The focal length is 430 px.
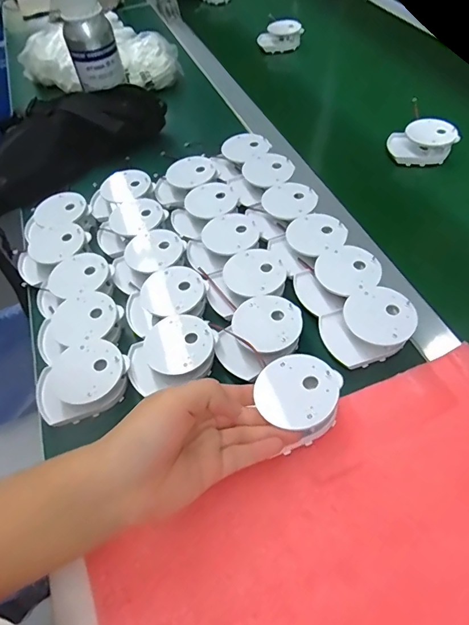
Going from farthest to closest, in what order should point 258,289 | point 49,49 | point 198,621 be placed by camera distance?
1. point 49,49
2. point 258,289
3. point 198,621

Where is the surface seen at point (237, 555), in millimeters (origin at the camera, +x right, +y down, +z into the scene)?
(2, 169, 298)

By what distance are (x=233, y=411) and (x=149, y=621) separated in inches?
5.73

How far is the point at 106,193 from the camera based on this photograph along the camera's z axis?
21.77 inches

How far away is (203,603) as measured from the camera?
28.4 cm

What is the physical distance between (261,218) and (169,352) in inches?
8.47

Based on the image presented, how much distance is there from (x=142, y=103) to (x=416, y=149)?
0.39 meters

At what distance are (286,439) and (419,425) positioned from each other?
0.379 feet

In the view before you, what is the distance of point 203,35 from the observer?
111.1 cm

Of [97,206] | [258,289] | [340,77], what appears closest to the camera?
[258,289]

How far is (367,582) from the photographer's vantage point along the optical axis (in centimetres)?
28.4

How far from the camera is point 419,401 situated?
0.35 meters

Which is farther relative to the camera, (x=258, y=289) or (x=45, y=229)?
(x=45, y=229)

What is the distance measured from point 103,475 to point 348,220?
0.36 metres

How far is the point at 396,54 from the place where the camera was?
1117 mm

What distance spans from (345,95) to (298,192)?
0.94m

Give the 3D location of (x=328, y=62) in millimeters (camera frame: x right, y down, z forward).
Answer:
(268, -715, 1234)

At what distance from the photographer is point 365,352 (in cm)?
39.1

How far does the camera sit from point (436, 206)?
991 mm

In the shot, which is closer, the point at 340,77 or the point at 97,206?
the point at 97,206

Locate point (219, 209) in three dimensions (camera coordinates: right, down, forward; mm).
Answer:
(-18, -120, 502)

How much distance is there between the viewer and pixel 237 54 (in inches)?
46.23
